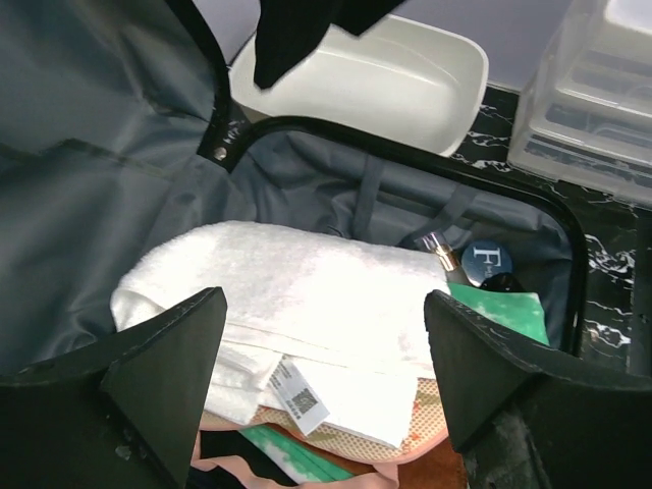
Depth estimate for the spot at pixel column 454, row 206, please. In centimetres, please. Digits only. 47.7
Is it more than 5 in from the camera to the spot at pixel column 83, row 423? no
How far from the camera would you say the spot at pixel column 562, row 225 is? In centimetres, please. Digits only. 43.8
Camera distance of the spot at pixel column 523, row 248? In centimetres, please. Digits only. 47.7
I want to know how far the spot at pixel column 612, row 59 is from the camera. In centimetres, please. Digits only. 43.7
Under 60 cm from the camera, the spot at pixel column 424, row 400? yes
